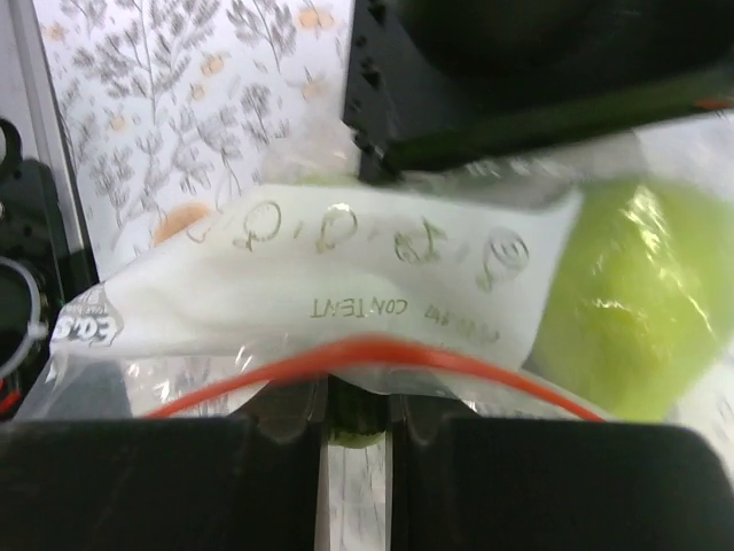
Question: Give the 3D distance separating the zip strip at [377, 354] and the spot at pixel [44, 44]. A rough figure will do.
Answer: 34 cm.

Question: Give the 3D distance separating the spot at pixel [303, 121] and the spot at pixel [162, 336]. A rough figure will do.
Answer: 16 cm.

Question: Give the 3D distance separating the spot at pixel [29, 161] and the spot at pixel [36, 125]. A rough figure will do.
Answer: 3 cm.

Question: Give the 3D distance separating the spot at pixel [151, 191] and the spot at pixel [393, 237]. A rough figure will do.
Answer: 19 cm.

